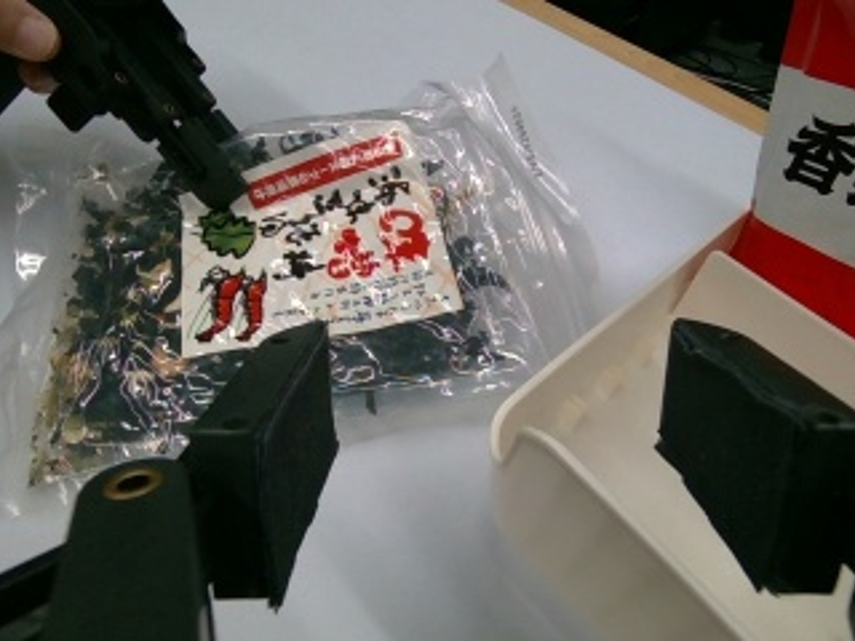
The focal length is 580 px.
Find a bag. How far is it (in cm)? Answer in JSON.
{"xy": [324, 255], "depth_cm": 27.6}
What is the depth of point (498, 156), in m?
0.37
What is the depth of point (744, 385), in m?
0.08
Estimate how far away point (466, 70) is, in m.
0.44
